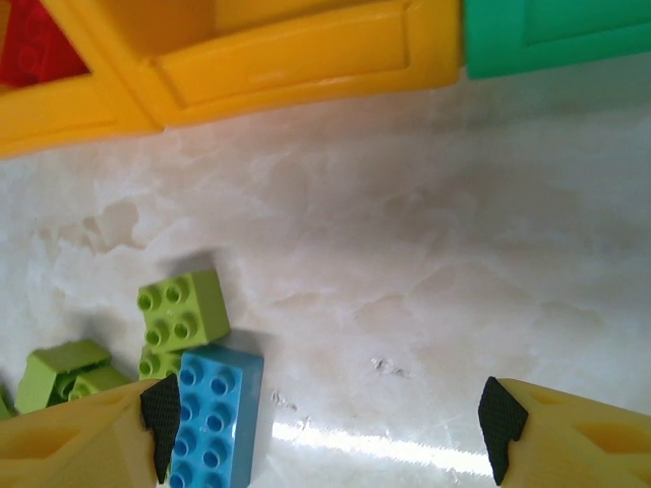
If you cut the picture in two and binned the half without the blue brick at x=214, y=417, which half, right or left, did you bin?
Answer: Right
If the gripper slid straight sideways into the lime brick at x=183, y=320, which side of the lime brick at x=183, y=320, as the camera sees it, would not take the hit, right or left?
Answer: Left
With pixel rows counted downward from the top edge, which has the larger row number, the lime brick at x=183, y=320 or the blue brick at x=214, y=417?
Answer: The blue brick
A curtain is lowered over the photo from its top edge. Which of the blue brick at x=214, y=417 or the lime brick at x=183, y=320 gets covered first?
Answer: The lime brick
